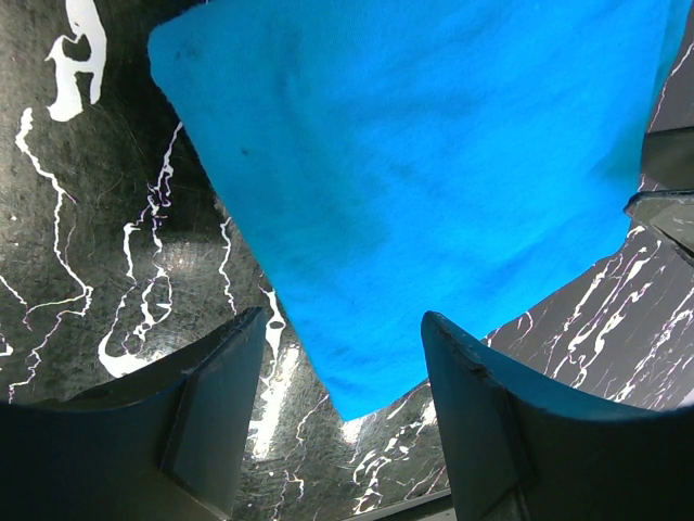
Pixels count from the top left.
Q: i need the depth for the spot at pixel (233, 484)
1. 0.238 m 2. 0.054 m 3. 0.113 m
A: 3. 0.113 m
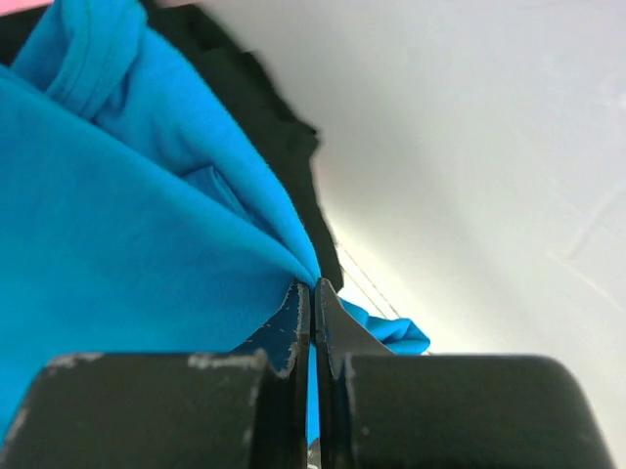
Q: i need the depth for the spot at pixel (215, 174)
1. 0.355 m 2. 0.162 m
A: 2. 0.162 m
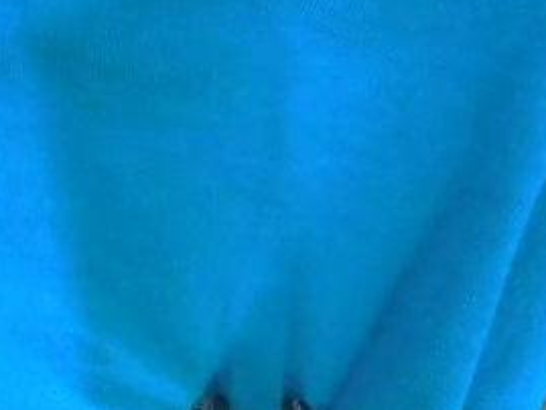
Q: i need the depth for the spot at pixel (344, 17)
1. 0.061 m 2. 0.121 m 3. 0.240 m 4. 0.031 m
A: 2. 0.121 m
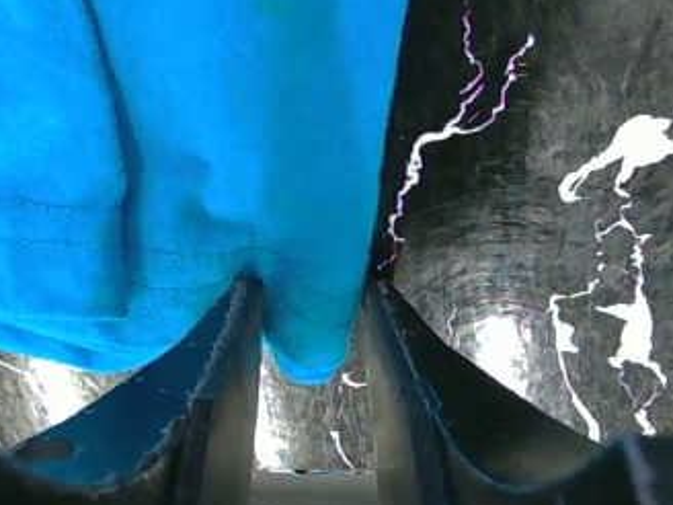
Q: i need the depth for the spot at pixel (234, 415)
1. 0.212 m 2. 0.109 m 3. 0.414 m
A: 2. 0.109 m
